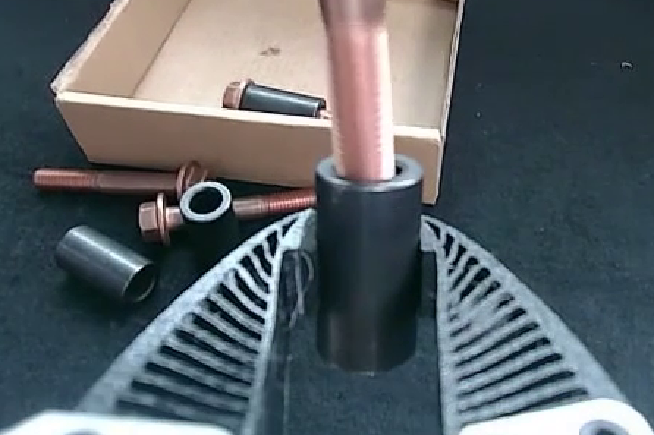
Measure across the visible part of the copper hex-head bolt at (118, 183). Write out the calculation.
Physical span ≈ 7.0 cm
Edge pixels: (36, 187), (204, 179)
Apparent span = √((204 - 36)² + (187 - 179)²) = 168 px
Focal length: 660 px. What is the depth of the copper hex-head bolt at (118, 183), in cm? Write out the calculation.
Depth = focal length × physical span / apparent span = 660 × 7.0 / 168 = 27.5 cm
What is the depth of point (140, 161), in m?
0.28
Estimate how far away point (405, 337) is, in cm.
12.4
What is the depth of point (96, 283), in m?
0.24
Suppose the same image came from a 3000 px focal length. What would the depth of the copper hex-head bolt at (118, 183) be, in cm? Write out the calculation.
Depth = focal length × physical span / apparent span = 3000 × 7.0 / 168 = 125.0 cm
